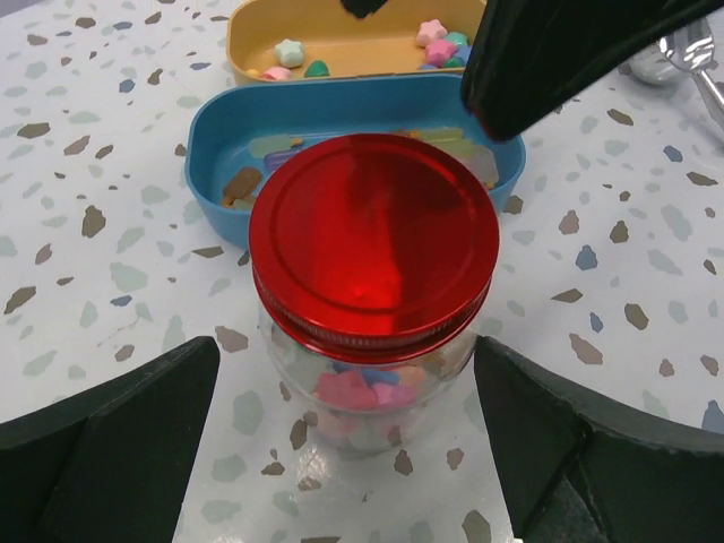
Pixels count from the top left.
> Distance, please: fingertips to the metal scoop. In inches, please.
13.9
> What lateral offset do the fingertips have to make up to be aligned with the red lid? In inches, please.
right by 0.4
